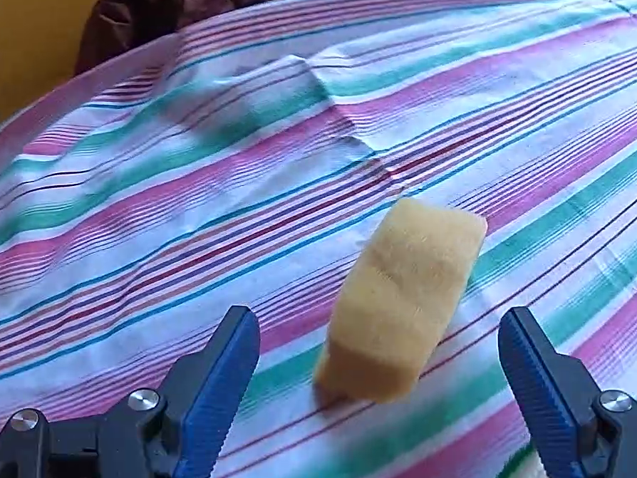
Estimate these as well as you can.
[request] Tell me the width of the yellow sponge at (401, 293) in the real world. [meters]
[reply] 0.035
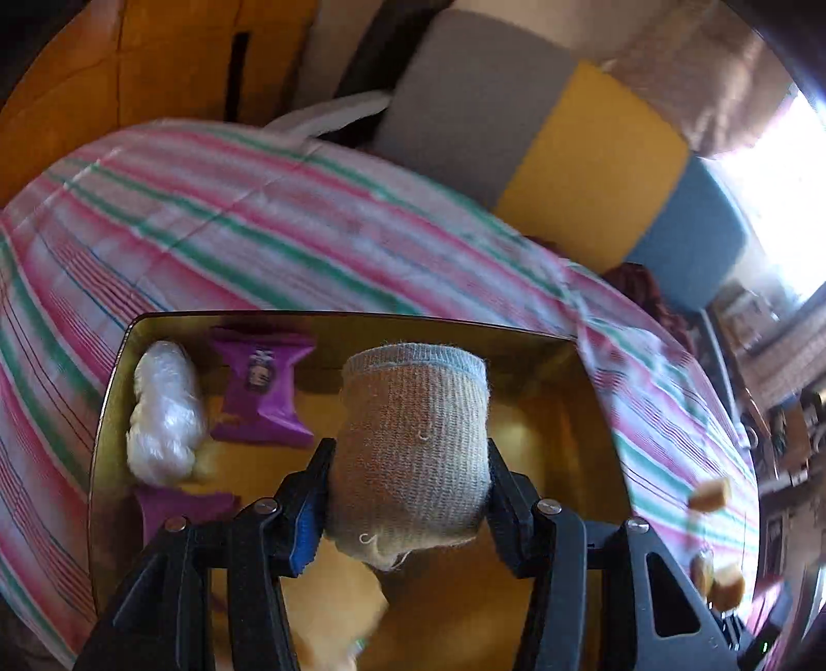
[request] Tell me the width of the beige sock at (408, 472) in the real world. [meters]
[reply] 0.047
